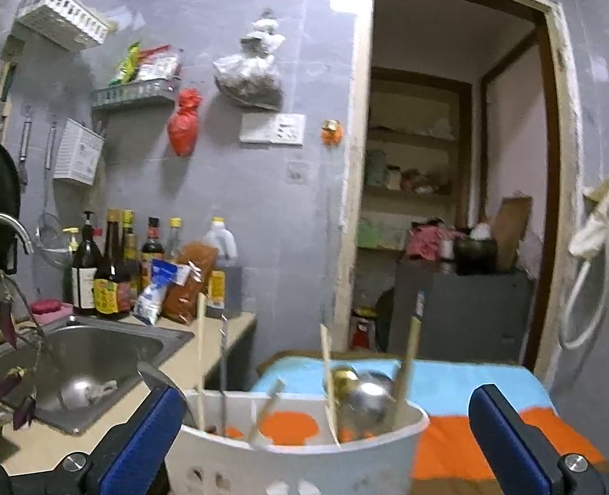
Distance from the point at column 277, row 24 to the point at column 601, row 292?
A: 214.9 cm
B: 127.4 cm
B
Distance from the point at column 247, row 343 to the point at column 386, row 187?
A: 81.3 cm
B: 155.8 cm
B
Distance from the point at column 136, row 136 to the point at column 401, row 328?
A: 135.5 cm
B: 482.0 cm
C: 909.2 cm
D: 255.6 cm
A
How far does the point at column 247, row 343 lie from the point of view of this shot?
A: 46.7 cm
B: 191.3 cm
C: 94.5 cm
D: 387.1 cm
C
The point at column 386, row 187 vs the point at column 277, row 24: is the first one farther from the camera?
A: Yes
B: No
A
